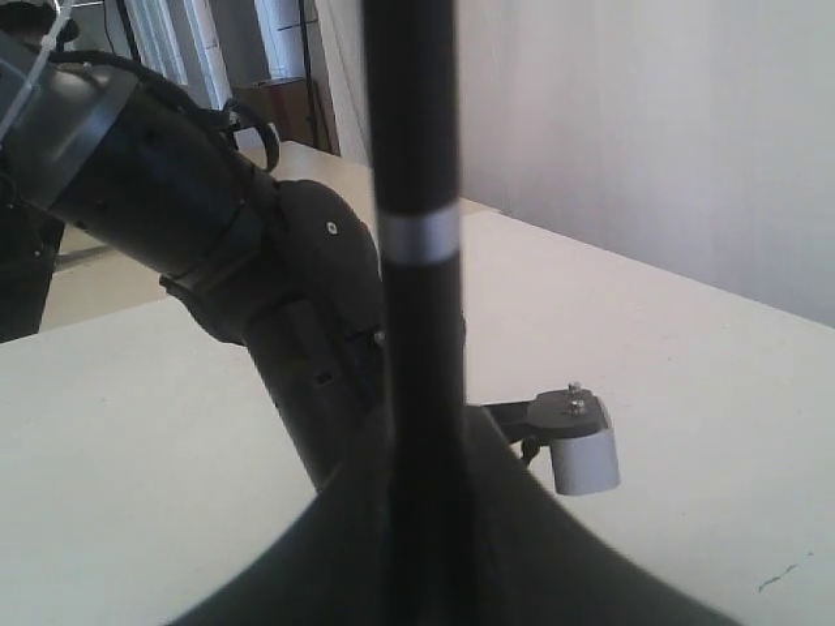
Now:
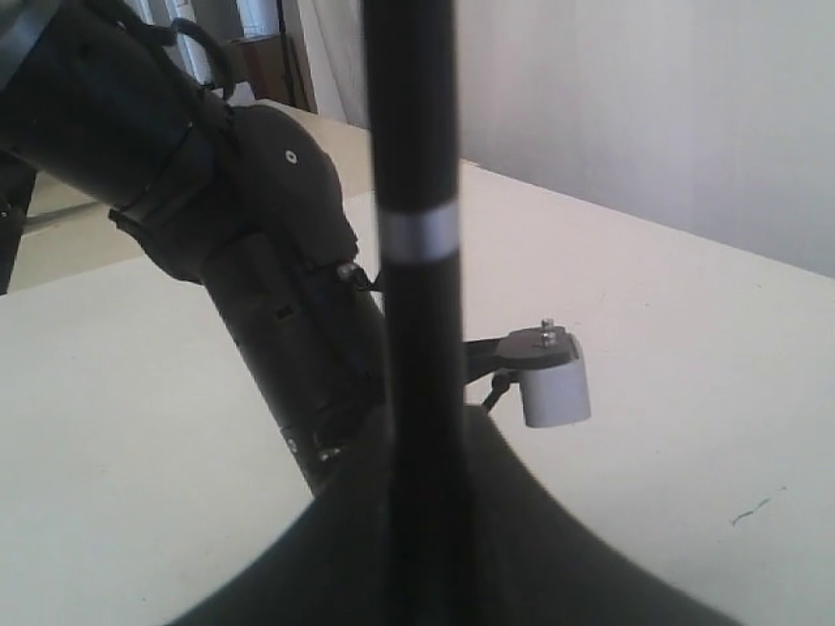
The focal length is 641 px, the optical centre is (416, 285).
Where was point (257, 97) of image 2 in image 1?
[282, 138]
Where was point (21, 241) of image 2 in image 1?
[52, 280]
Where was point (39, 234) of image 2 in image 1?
[70, 272]
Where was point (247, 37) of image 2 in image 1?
[273, 79]
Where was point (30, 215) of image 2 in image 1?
[61, 253]
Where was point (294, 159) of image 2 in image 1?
[334, 230]
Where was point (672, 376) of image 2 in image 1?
[696, 433]
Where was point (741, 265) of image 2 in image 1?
[764, 320]
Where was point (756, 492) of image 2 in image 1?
[782, 557]
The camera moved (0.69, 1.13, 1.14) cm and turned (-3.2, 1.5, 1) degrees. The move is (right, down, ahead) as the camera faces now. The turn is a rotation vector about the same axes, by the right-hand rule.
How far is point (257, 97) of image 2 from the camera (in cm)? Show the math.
Match in image 1: (282, 138)
Lens distortion: small
With the camera's turn undone = (282, 138) rotated by (3.2, -1.5, -1) degrees = (259, 101)
Disparity in y = 101 - 97 = 4 px, too small to triangulate
Depth by eye ≈ 322.1 cm
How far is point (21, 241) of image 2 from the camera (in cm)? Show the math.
Match in image 1: (52, 280)
Lens distortion: small
With the camera's turn undone = (52, 280) rotated by (3.2, -1.5, -1) degrees = (28, 250)
Disparity in y = 250 - 241 = 9 px, too small to triangulate
Depth by eye ≈ 106.8 cm
